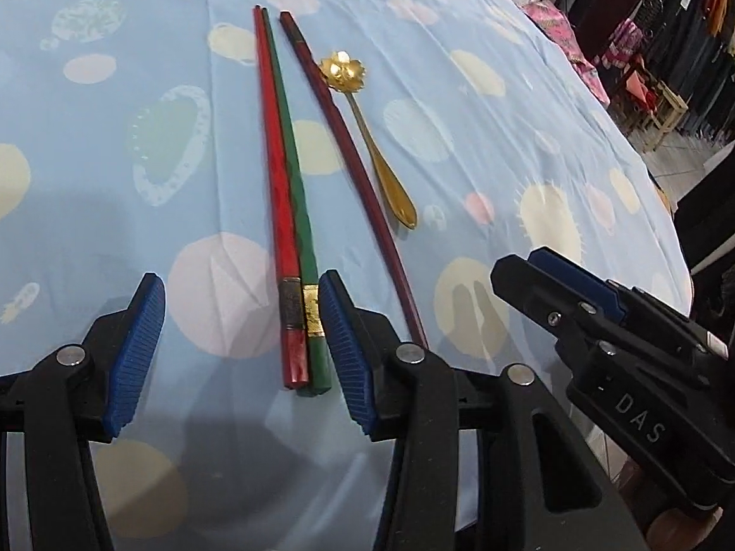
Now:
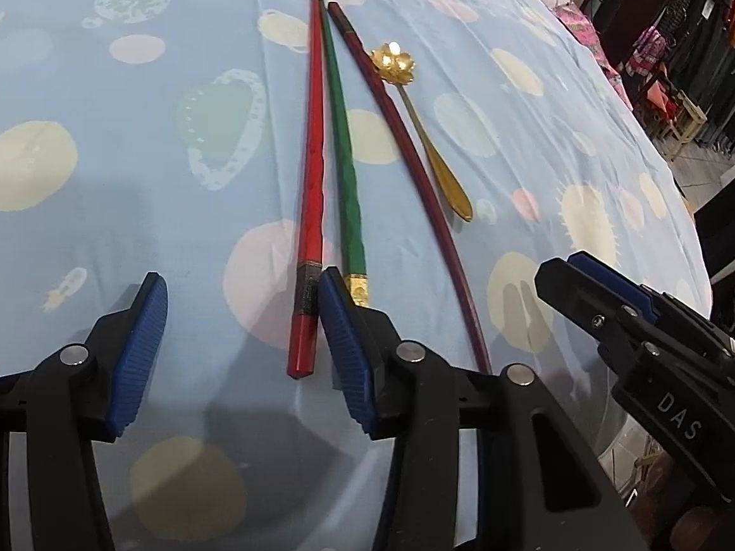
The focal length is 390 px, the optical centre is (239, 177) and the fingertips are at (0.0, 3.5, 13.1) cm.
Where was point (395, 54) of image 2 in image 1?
[344, 61]
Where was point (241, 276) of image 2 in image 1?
[181, 289]
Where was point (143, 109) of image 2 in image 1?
[93, 129]
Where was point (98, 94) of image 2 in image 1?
[52, 115]
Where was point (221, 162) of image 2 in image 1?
[163, 178]
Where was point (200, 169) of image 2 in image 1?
[144, 186]
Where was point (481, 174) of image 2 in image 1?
[431, 180]
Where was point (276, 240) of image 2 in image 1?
[214, 253]
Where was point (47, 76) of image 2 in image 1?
[5, 99]
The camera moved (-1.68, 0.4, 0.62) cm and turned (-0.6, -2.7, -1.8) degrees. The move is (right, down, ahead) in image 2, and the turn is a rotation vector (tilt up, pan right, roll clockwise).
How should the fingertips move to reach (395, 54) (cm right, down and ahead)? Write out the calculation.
Match in image 1: (344, 61)
Lens distortion: too large to triangulate
Depth by eye ≈ 20.7 cm
Right of the camera ≈ 9.1 cm
Down from the camera ≈ -7.2 cm
From the fingertips = (right, down, depth) - fingertips = (9.1, -7.2, 20.7) - (0.0, 3.5, 13.1) = (9.1, -10.7, 7.6) cm
Between the fingers? no
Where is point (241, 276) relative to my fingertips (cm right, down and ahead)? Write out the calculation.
Match in image 1: (181, 289)
Lens distortion: small
With the camera's turn undone = (181, 289) rotated by (0.6, 2.7, 1.8) degrees = (196, 282)
Parallax in x = 196 - 241 = -45 px
Pixels from centre = 196 - 239 = -43 px
Depth = (focal length × move right - pixels from centre × move ahead) / parallax = (390 × (-1.68) - (-43) × 0.62) / (-45) = (-655.2 - (-26.66)) / (-45) = -628.54 / (-45) = 14.0 cm
Right of the camera = (x - centre x) × depth / focal length = (241 - 239) × 14.0 / 390 = 0.1 cm
Down from the camera = (y - centre y) × depth / focal length = (276 - 177) × 14.0 / 390 = 3.6 cm
From the fingertips = (right, down, depth) - fingertips = (0.1, 3.6, 14.0) - (0.0, 3.5, 13.1) = (0.1, 0.1, 0.9) cm
Between the fingers? maybe
